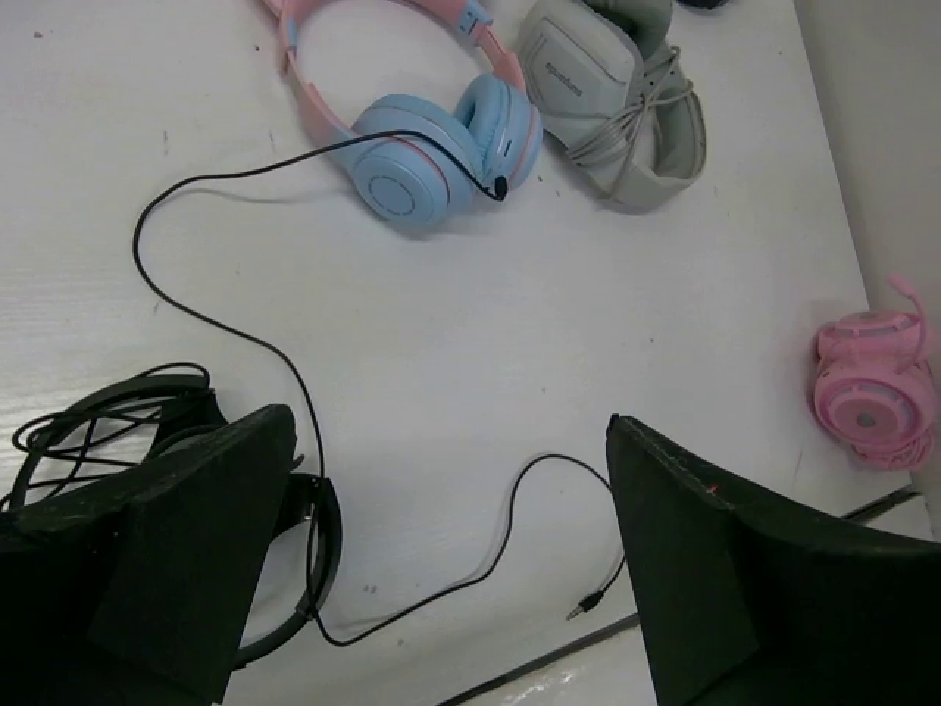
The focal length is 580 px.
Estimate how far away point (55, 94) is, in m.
0.321
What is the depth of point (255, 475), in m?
0.124
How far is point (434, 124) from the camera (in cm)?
35.2
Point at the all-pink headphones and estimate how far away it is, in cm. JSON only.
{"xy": [874, 386], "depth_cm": 56.3}
